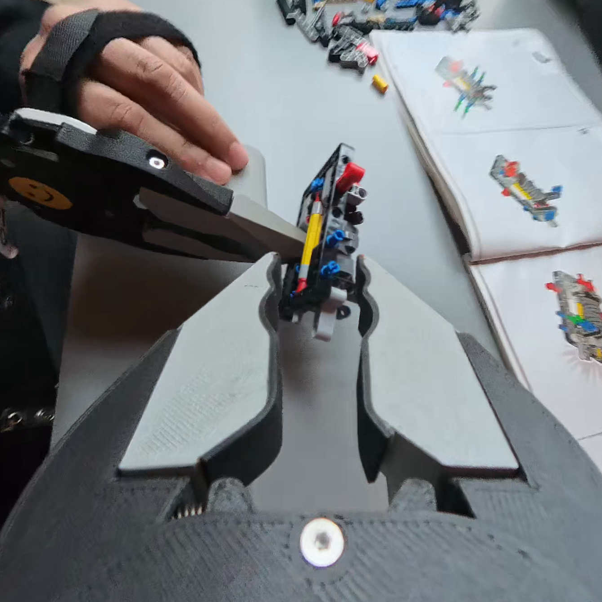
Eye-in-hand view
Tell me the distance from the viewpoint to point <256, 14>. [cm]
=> 35.3 cm.
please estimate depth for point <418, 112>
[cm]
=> 31.4 cm.
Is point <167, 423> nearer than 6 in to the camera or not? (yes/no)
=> Yes.
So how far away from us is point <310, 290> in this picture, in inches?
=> 6.6 in.
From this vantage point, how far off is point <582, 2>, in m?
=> 0.389 m.
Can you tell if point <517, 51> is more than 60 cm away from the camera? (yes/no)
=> No.
